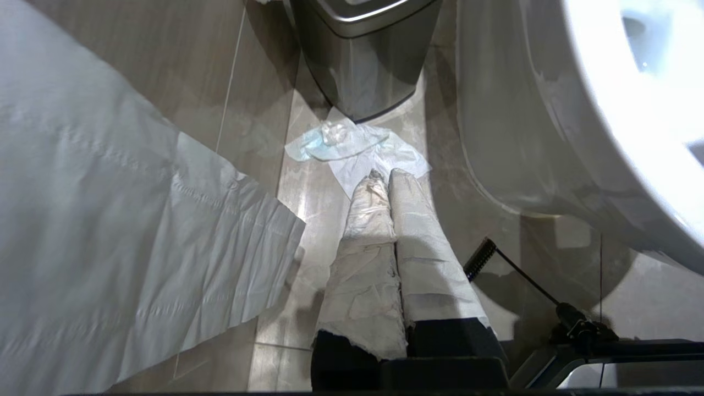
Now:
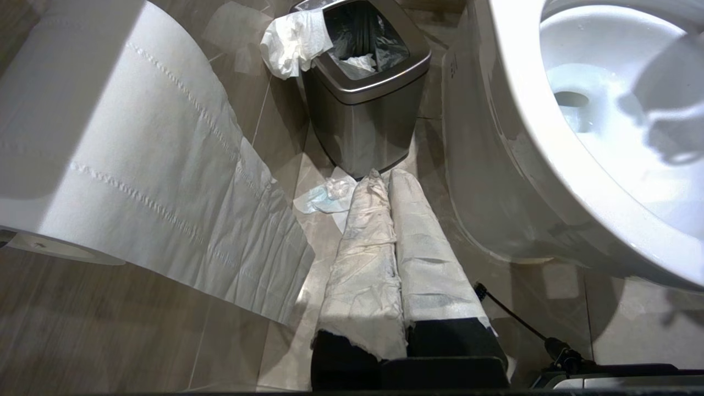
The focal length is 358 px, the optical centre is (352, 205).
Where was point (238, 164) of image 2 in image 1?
[175, 179]
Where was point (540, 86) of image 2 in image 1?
[608, 21]
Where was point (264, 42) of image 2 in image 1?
out of view
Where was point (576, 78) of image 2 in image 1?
[637, 4]
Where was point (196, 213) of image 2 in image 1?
[96, 292]
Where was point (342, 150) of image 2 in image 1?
[339, 88]
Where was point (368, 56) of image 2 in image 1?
out of view
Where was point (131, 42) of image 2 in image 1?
out of view
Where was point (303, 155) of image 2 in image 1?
[294, 92]
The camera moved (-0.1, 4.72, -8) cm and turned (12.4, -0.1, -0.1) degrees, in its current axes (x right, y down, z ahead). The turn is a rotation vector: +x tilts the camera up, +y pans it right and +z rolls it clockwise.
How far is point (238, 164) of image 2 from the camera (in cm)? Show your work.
In image 1: (175, 179)
Lens distortion: small
With the camera's turn undone = (175, 179) rotated by (-12.4, 0.1, 0.1) degrees = (174, 257)
Parallax in y = 257 - 164 = 93 px
Pixels from centre = 257 - 205 = 52 px
Depth = (focal length * move down - pixels from centre * move ahead) / parallax = (358 * 4.72 - 52 * (-8)) / 93 = (1689.76 - (-416)) / 93 = 2105.76 / 93 = 22.6 cm
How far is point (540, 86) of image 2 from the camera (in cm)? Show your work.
In image 1: (608, 21)
Lens distortion: small
With the camera's turn undone = (608, 21) rotated by (-12.4, 0.1, 0.1) degrees = (589, 111)
Parallax in x = 589 - 540 = 49 px
Pixels from centre = 589 - 352 = 237 px
Depth = (focal length * move right - pixels from centre * move ahead) / parallax = (358 * (-0.1) - 237 * (-8)) / 49 = (-35.8 - (-1896)) / 49 = 1860.2 / 49 = 38.0 cm
